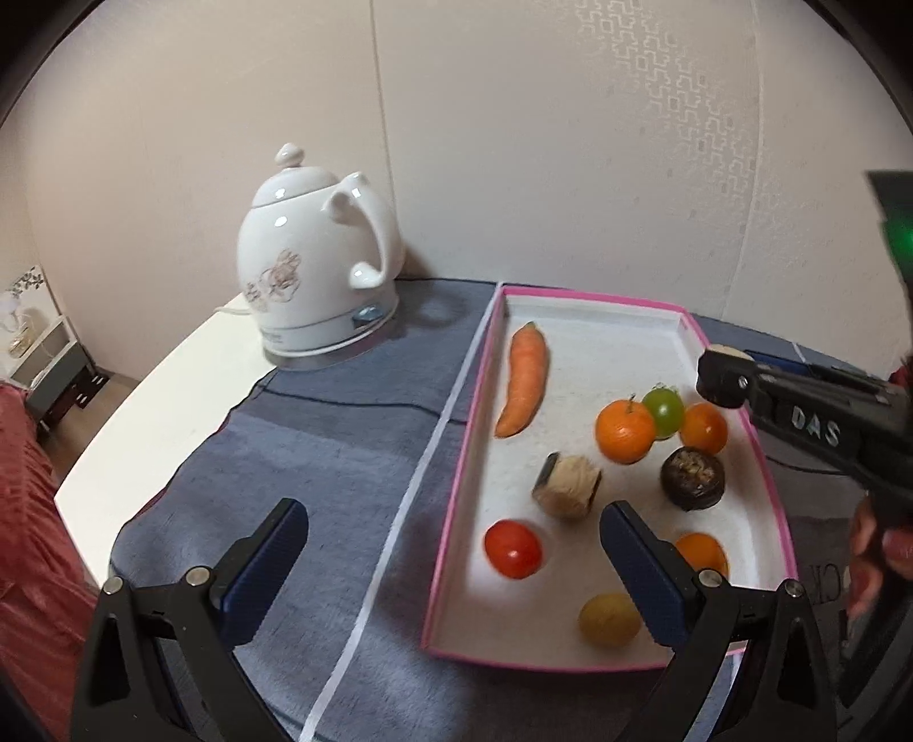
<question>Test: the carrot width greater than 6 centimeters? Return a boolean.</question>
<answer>false</answer>
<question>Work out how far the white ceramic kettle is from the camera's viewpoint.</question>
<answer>23.7 centimeters</answer>
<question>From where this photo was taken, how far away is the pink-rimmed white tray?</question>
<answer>28.9 centimeters</answer>
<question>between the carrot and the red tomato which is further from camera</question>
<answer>the carrot</answer>
